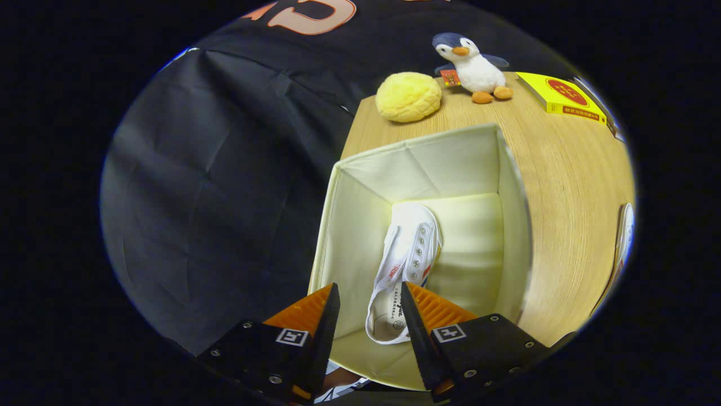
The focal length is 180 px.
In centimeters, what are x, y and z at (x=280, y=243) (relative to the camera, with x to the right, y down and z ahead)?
(-37.4, 16.5, 73.6)

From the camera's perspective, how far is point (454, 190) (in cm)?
23.6

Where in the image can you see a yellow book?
(560, 100)

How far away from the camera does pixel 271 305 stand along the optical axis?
654 millimetres

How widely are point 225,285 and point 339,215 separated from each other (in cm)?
71.1

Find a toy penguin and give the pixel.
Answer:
(472, 67)

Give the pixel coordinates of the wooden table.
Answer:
(563, 225)

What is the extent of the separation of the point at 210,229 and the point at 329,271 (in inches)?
24.98

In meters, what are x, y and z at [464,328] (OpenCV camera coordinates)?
(0.048, 0.066, 0.062)

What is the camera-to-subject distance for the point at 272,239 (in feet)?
2.322

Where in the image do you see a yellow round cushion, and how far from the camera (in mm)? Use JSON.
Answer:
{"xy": [408, 97], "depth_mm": 299}

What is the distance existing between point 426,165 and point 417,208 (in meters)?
0.097

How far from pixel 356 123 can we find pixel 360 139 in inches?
4.33

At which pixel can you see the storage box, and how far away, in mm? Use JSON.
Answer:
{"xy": [510, 186], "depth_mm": 130}

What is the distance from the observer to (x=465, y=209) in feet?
0.808

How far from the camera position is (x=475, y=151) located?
0.146m

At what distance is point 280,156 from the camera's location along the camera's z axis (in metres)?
0.728

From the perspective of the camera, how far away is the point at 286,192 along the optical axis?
2.501ft

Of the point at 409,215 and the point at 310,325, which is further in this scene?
the point at 409,215

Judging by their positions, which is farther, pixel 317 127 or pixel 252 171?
pixel 317 127

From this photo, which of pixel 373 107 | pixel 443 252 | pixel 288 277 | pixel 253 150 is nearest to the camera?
pixel 443 252

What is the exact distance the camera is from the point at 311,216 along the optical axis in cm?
86.3
